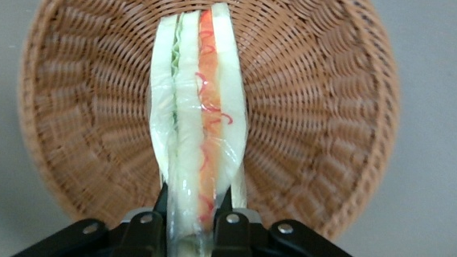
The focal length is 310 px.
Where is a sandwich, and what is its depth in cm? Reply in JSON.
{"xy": [198, 130], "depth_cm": 14.3}
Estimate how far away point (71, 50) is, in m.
0.265
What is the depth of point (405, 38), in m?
0.272
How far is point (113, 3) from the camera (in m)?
0.262
